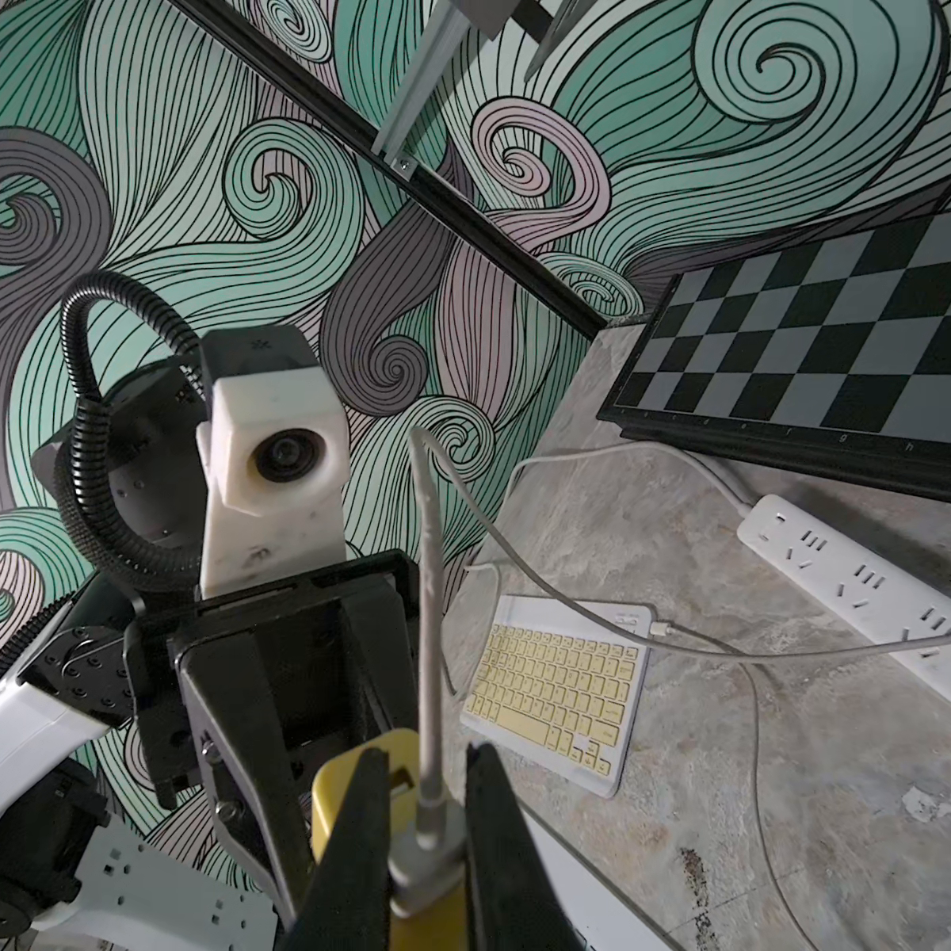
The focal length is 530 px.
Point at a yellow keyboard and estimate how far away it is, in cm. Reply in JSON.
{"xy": [551, 691], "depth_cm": 52.8}
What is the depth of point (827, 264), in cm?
42.6
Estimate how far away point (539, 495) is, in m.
0.724
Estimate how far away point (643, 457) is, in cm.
57.8
